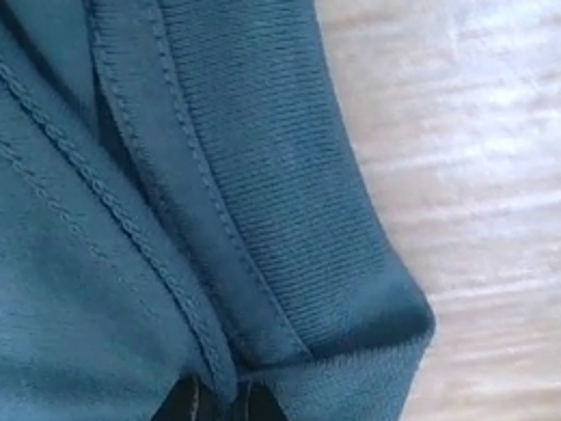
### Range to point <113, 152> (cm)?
12.5

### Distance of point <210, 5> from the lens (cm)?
11.8

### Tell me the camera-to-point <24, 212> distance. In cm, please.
12.6

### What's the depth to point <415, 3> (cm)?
12.2

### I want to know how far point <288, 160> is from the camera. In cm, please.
12.7

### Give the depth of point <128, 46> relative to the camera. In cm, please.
11.9

